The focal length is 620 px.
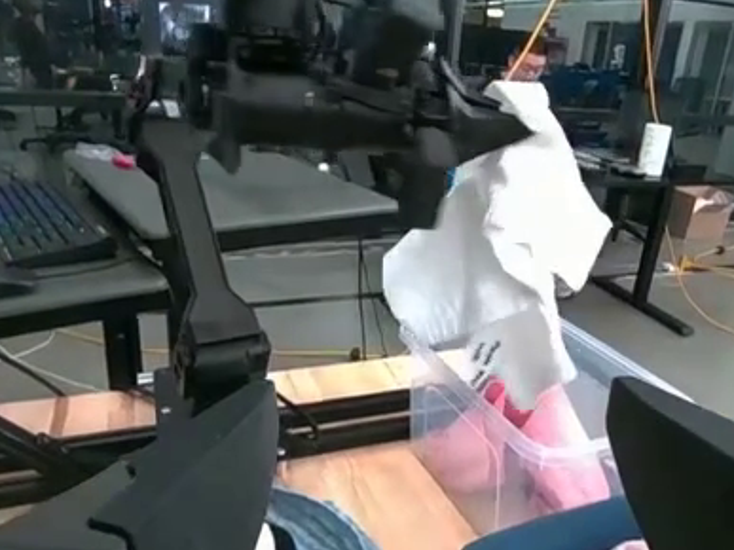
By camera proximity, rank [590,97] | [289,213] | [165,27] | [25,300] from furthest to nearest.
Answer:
[590,97]
[165,27]
[289,213]
[25,300]

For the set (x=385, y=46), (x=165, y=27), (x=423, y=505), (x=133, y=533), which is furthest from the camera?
(x=165, y=27)

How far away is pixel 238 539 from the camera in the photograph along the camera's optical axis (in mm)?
85

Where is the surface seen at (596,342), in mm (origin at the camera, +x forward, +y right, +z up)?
(620, 236, -69)

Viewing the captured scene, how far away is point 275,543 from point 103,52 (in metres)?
3.429

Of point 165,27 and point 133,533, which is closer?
point 133,533

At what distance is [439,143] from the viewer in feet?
1.202

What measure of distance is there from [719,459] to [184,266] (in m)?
0.579

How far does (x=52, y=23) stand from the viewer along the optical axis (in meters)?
3.184

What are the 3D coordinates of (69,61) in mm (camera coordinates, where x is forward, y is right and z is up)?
(3259, -1531, 1097)

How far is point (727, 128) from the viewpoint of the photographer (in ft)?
14.707

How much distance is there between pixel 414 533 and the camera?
1.851 ft

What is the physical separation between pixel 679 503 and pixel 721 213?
4776mm

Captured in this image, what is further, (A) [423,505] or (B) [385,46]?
(A) [423,505]

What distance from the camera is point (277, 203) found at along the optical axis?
1089 mm

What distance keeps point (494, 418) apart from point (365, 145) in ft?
0.780

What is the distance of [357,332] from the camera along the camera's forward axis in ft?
9.295

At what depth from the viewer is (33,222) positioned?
3.491 feet

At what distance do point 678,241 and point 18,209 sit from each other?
13.524 feet

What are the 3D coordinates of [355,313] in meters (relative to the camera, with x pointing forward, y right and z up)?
(3.005, -0.051, -0.192)

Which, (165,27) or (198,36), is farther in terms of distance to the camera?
(165,27)

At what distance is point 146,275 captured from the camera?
0.945m

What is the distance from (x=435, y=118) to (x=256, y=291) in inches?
113.91
